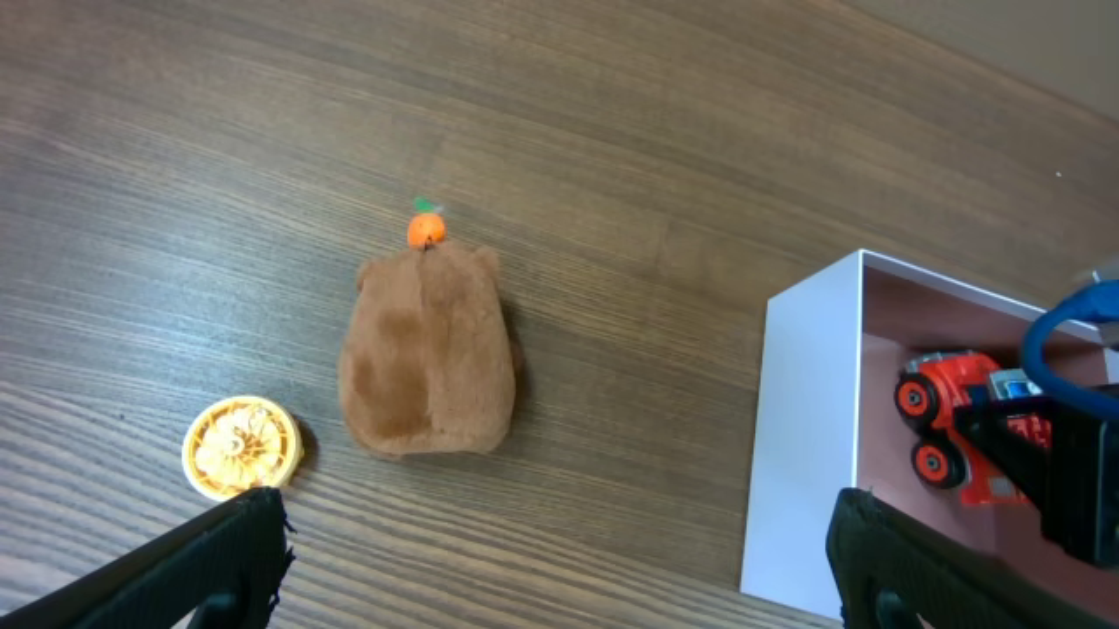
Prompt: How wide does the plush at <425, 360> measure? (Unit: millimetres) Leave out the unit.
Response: 77

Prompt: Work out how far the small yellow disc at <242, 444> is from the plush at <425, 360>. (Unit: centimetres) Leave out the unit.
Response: 10.6

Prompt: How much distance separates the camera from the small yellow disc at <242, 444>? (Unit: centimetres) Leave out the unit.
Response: 27.2

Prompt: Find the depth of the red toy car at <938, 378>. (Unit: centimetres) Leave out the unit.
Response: 36.4

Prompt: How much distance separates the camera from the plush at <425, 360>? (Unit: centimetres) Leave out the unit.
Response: 25.1

